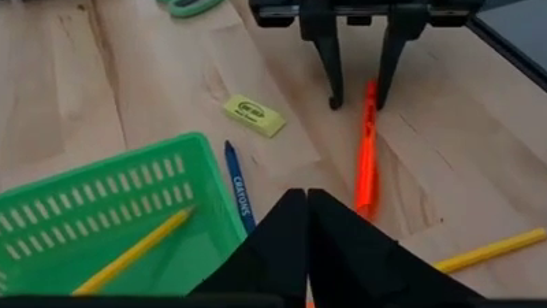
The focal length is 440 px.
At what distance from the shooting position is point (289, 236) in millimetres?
79

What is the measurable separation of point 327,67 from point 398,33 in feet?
0.194

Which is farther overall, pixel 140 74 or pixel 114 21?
pixel 114 21

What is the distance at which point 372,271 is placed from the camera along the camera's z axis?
0.066 metres

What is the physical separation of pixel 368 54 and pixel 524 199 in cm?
18.0

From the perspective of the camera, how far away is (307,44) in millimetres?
415

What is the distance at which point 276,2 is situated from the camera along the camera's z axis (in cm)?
35.0

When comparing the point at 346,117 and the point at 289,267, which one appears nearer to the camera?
the point at 289,267

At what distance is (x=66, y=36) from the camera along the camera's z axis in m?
0.439

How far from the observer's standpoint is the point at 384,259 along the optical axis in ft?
0.229

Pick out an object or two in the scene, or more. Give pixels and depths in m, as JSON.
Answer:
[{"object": "yellow pencil", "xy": [134, 249], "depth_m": 0.262}]

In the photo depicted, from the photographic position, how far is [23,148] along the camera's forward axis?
345mm

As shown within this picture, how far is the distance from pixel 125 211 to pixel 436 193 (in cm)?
20.9

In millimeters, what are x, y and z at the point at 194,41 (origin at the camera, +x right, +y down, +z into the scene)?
(-76, -109, 425)

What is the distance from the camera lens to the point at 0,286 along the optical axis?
0.260 meters

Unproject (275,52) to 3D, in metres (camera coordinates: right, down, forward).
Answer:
(0.002, -0.094, 0.409)

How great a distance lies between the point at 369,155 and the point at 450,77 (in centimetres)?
12.2

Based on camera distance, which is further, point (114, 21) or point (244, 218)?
point (114, 21)
